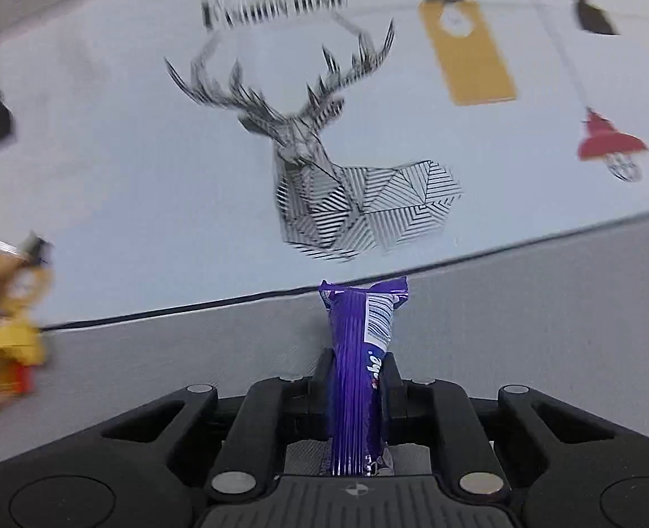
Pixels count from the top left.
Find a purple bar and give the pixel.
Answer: [360, 364]
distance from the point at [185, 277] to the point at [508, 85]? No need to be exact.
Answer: 29 cm
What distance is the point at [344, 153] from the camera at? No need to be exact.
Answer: 29 cm
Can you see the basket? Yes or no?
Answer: no
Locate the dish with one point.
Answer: can't see any dish
